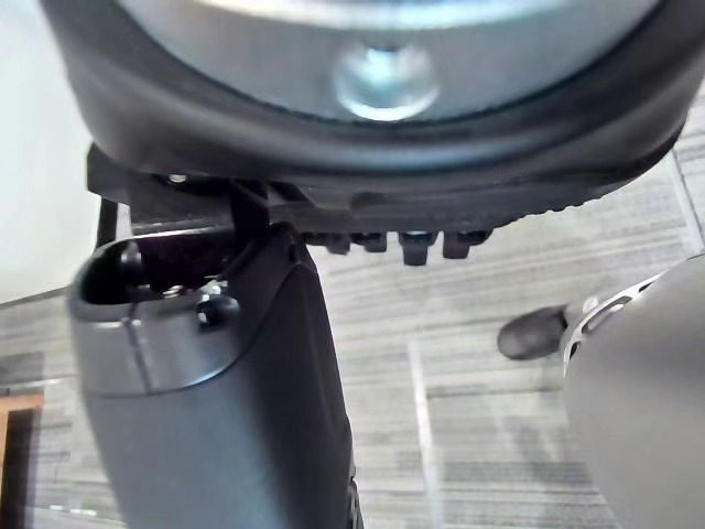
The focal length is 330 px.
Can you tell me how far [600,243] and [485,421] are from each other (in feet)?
1.146

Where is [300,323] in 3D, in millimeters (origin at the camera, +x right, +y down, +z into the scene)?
(-11, 11, 64)

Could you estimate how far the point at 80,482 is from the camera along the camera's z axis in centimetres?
88.1

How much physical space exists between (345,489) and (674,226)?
25.87 inches

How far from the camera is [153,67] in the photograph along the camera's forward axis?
4.4 centimetres

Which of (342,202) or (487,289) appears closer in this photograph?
(342,202)

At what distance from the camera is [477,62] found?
43 mm

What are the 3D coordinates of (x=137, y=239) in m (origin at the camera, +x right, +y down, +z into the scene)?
(-0.039, -0.005, 0.059)

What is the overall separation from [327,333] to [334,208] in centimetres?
2.9

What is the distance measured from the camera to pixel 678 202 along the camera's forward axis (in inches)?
19.92

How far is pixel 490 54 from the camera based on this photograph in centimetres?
4.2

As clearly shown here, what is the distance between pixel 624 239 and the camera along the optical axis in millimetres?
524

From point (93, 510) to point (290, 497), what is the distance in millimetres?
1210

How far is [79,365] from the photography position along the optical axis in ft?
0.164

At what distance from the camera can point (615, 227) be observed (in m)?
0.529

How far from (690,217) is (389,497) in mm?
684

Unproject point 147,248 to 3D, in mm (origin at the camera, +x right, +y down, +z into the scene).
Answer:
(-37, -4, 59)

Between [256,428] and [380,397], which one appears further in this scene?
[380,397]

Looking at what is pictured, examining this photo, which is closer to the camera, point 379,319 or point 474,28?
point 474,28

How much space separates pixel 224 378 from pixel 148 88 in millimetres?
43

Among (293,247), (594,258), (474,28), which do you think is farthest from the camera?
(594,258)

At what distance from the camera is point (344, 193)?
6.3 cm

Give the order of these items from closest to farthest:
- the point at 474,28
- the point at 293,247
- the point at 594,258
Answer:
1. the point at 474,28
2. the point at 293,247
3. the point at 594,258
